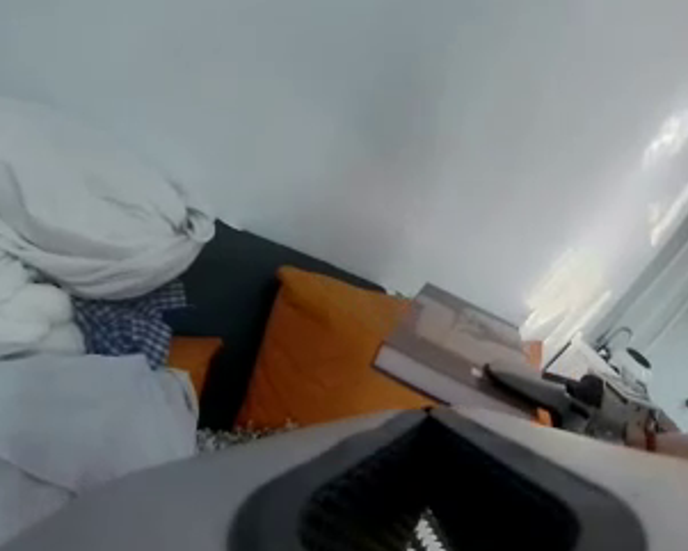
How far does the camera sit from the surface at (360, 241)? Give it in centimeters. 66.6 centimeters
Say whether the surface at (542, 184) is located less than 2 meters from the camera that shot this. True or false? true
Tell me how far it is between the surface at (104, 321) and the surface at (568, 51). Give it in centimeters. 91.6 centimeters
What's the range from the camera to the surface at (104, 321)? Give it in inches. 15.5 inches
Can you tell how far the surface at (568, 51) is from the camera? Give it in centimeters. 52.7 centimeters
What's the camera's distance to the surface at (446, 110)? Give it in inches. 21.4 inches
